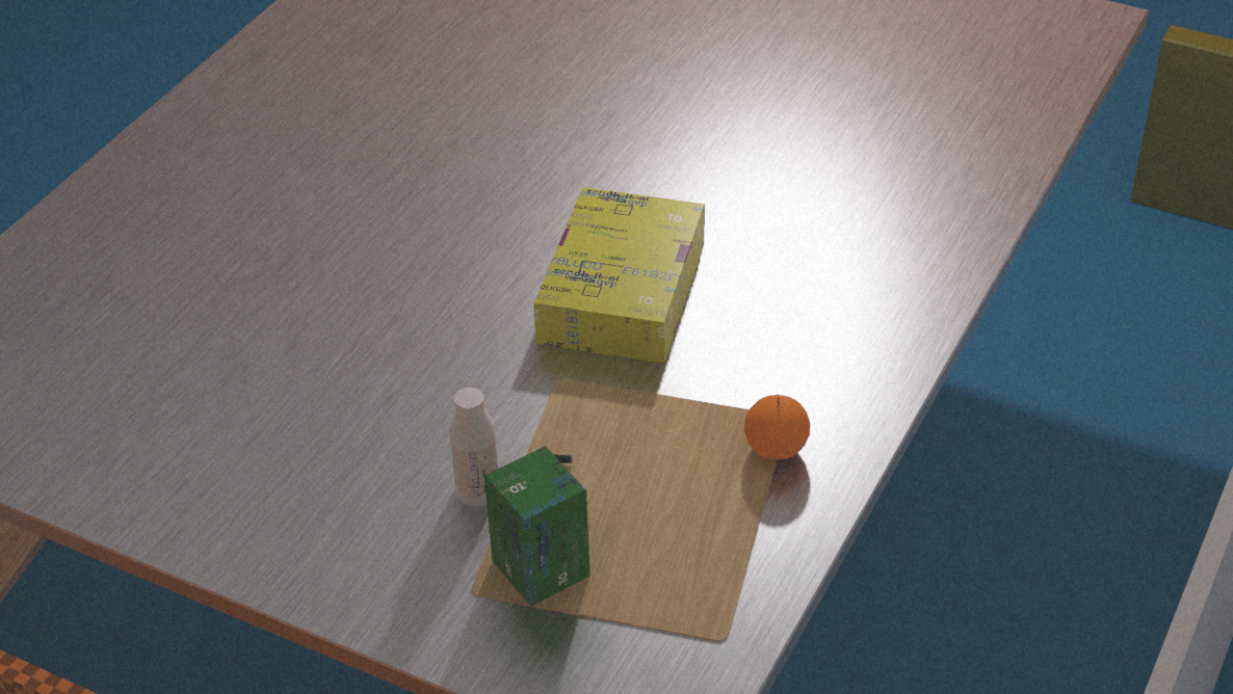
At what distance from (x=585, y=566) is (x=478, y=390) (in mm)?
205

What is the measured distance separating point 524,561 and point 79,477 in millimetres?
518

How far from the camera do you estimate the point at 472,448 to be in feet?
6.413

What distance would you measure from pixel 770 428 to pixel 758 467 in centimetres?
5.5

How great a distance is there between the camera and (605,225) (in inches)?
88.76

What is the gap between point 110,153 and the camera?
2480mm

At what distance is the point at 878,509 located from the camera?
2989mm

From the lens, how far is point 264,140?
2495 mm

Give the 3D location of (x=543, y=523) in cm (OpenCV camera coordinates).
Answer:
(-6.9, 16.8, 184.3)

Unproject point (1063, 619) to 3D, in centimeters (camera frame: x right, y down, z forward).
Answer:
(65.0, 39.5, 282.2)

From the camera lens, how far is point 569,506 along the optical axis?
1.851 meters

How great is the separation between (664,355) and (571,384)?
0.108 m

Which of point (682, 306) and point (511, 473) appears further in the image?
point (682, 306)

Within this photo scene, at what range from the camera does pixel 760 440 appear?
79.34 inches

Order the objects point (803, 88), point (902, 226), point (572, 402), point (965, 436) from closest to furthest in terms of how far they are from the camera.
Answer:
point (572, 402), point (902, 226), point (803, 88), point (965, 436)

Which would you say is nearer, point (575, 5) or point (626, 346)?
point (626, 346)

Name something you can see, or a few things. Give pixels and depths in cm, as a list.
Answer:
- box (620, 275): 218.7 cm

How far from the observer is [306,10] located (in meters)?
2.722
